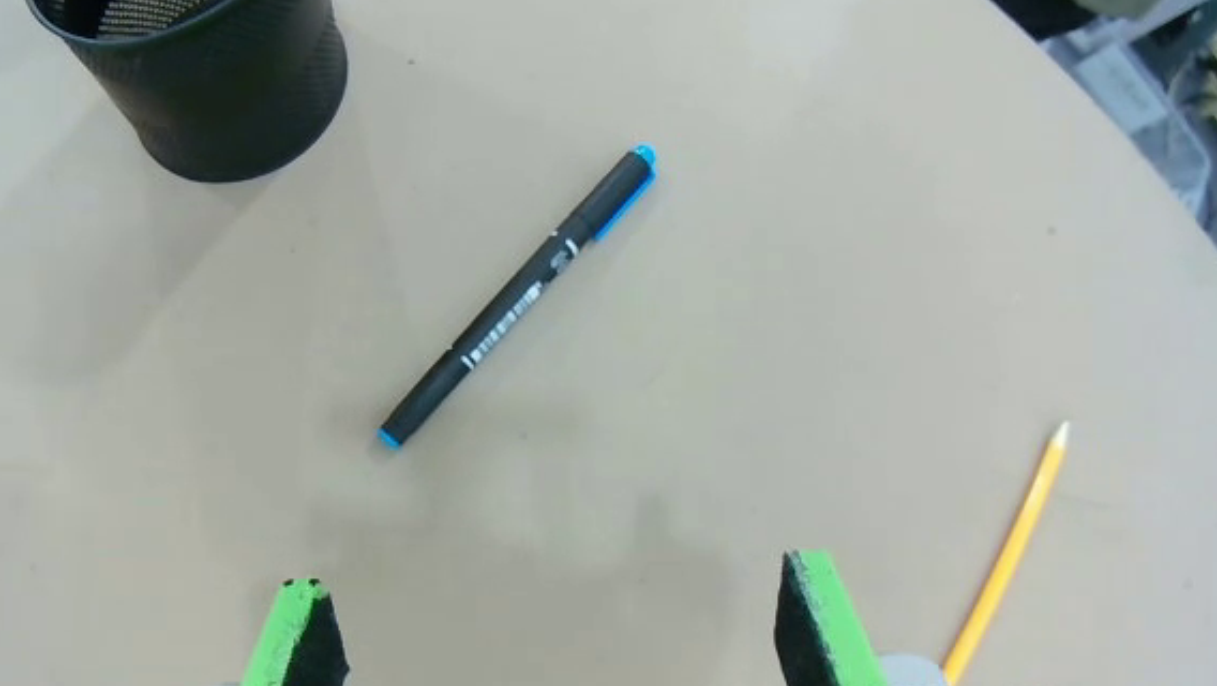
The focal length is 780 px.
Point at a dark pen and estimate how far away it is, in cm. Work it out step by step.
Location: (626, 181)
Edges: (385, 443), (653, 153)
Span in the image = √((653 − 385)² + (443 − 153)²) = 395 px
True span ≈ 13.1 cm
Distance from the camera = focal length × true span ÷ span in the image = 780 × 13.1 ÷ 395 = 25.9 cm
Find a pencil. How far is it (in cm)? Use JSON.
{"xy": [1055, 449], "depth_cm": 27.3}
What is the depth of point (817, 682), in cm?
10.4
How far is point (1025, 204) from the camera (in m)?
0.287
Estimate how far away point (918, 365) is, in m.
0.272
